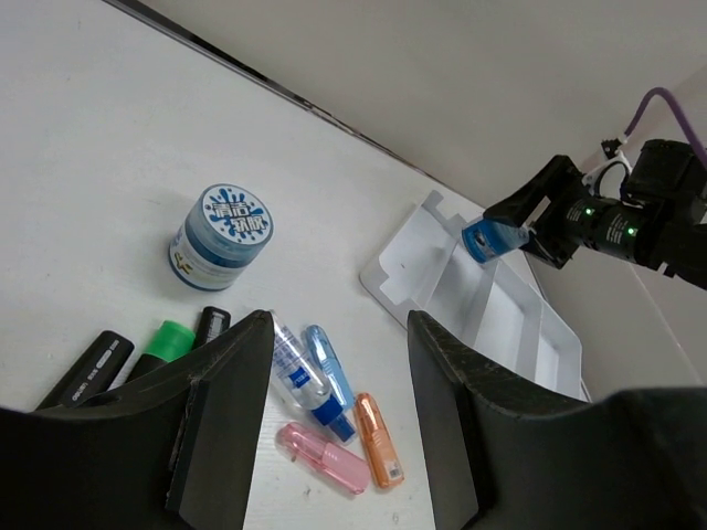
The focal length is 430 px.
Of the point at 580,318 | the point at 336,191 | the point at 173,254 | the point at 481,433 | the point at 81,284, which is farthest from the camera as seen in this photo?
the point at 580,318

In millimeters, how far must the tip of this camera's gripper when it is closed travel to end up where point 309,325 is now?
283

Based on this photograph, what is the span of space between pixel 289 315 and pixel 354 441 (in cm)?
13.0

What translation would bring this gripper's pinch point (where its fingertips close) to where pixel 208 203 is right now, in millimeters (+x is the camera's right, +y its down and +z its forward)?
(-109, -69, 185)

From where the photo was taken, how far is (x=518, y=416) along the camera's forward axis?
4.9cm

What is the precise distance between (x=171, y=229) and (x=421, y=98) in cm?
49.5

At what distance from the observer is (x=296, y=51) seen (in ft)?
2.044

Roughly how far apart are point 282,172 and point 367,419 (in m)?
0.308

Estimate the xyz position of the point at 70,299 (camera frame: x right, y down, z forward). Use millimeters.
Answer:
(-201, 20, 300)

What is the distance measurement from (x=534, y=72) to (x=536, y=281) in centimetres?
40.6

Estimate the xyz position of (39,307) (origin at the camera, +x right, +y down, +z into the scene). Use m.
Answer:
(-0.212, 0.024, 0.286)

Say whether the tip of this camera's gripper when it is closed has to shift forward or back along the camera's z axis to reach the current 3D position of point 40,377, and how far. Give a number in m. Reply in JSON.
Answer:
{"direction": "forward", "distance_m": 0.116}

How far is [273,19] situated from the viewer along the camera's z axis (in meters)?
0.583

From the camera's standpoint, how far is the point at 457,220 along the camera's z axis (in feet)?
2.330

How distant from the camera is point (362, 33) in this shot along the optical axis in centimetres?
61.3

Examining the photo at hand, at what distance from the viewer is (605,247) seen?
45.7 cm

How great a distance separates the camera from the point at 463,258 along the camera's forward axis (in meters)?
0.702

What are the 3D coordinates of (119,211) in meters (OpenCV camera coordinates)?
(-0.199, -0.050, 0.362)

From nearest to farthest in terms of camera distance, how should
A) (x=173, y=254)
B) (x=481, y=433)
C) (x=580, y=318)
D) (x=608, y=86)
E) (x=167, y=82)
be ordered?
(x=481, y=433), (x=173, y=254), (x=167, y=82), (x=608, y=86), (x=580, y=318)

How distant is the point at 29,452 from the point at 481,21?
0.721m

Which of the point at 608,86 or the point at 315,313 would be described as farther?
the point at 608,86

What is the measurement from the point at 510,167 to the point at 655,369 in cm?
44.7

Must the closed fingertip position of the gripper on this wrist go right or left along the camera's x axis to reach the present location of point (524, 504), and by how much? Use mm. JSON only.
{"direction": "right", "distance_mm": 28}

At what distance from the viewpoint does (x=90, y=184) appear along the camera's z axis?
357 millimetres

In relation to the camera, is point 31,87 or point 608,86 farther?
point 608,86

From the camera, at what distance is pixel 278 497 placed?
318 millimetres

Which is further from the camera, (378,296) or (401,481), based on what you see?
(378,296)
